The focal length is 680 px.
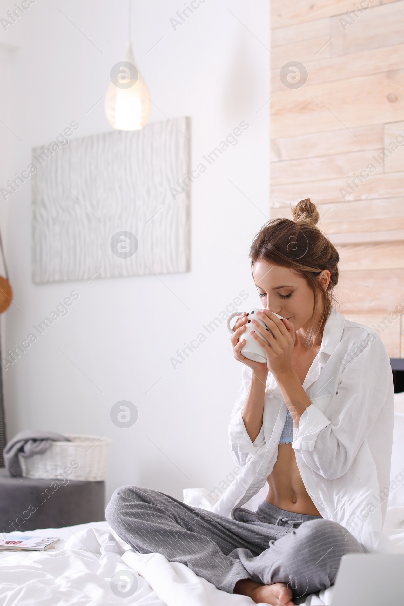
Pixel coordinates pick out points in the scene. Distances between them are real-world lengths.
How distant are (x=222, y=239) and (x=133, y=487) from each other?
5.33ft

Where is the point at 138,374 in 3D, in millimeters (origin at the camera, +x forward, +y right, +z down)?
(3266, -305, 342)

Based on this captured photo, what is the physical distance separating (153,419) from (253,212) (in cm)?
108

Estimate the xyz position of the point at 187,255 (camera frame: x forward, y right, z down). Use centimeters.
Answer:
(310, -7, -22)

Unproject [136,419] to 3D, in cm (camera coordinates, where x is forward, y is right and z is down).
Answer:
(327, -32, 56)

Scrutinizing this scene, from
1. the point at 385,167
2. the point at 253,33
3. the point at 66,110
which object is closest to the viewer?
the point at 385,167

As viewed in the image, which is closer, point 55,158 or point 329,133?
point 329,133

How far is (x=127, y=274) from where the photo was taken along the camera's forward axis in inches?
130

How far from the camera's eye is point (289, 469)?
1594mm

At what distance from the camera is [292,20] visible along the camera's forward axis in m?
2.74

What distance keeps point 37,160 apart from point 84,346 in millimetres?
1059

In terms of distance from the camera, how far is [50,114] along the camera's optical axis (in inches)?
145

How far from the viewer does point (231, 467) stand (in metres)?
2.91

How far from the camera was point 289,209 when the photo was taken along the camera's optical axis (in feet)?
8.84

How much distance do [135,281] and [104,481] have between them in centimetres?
95

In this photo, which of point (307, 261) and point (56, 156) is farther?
point (56, 156)

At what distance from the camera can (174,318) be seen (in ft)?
10.3

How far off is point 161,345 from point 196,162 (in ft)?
2.79

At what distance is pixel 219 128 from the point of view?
3014 mm

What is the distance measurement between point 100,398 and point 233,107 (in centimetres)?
153

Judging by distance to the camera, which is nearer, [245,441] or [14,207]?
[245,441]

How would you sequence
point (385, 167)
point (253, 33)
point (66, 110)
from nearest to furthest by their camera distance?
point (385, 167) < point (253, 33) < point (66, 110)

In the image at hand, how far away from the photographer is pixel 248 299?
2866 mm
